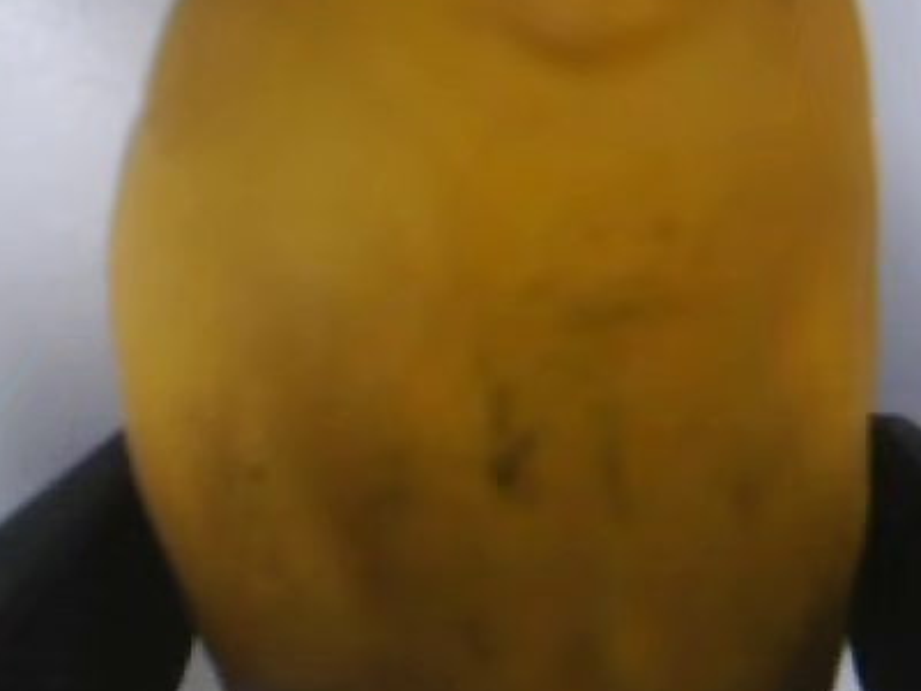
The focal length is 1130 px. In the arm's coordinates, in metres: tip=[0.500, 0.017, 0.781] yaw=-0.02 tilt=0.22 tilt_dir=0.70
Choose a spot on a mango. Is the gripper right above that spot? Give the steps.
Mango: at (500, 252)
Going straight down, the gripper lands at: (524, 500)
Error right in the picture ≈ -0.010 m
Error up in the picture ≈ 0.038 m
Picture right, in the arm's axes = (cos(yaw), sin(yaw)) = (cos(-0.02), sin(-0.02)) = (1.000, -0.020)
Picture up, in the arm's axes = (-sin(yaw), cos(yaw)) = (0.020, 1.000)
Move = error right · picture right + error up · picture up = -0.010 · (1.000, -0.020) + 0.038 · (0.020, 1.000) = (-0.009, 0.038) m
New position = tip + move = (0.500, 0.017) + (-0.009, 0.038) = (0.491, 0.055) m
Length of the move = √((-0.009)² + 0.038²) = 0.039 m
Lined up (within 0.02 m)? 0.039 ≥ 0.02, so no
